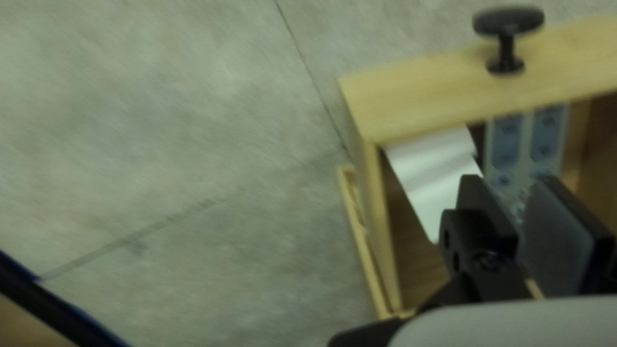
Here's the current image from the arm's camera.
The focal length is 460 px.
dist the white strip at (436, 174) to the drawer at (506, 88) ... 5.3 centimetres
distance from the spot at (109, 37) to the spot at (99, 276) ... 23.2 centimetres
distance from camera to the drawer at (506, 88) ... 20.7 centimetres
